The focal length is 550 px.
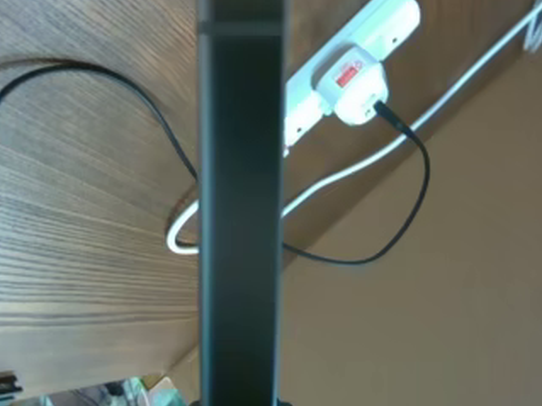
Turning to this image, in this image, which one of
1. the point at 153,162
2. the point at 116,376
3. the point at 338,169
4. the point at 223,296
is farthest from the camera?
the point at 116,376

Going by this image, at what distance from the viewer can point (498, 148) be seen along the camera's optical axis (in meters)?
0.78

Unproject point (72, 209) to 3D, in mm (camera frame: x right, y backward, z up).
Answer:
(-148, -402, -5)

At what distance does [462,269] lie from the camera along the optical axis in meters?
0.78

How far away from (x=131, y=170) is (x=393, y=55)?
0.29m

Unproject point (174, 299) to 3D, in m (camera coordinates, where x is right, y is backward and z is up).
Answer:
(-0.121, -0.671, -0.120)

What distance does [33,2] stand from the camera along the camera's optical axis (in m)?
0.26

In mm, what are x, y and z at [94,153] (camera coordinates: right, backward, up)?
(-120, -371, 33)

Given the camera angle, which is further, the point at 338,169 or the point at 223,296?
the point at 338,169

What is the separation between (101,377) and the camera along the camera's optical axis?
72.5 centimetres

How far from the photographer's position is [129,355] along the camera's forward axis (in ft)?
2.37

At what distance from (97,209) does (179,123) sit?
94 millimetres

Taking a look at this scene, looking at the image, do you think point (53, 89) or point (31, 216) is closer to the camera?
point (53, 89)

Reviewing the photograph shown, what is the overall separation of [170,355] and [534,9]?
678 mm

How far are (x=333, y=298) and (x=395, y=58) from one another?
0.40m

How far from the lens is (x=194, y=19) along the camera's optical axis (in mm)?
341

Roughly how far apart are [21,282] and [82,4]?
24.6 cm

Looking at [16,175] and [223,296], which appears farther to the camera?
[16,175]

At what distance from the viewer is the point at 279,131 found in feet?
0.18

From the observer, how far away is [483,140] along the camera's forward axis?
793 millimetres

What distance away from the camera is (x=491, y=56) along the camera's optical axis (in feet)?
2.37

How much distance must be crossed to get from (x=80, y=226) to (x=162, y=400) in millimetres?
2238

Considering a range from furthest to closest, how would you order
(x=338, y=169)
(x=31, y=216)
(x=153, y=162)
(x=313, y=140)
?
(x=338, y=169) > (x=313, y=140) > (x=153, y=162) > (x=31, y=216)
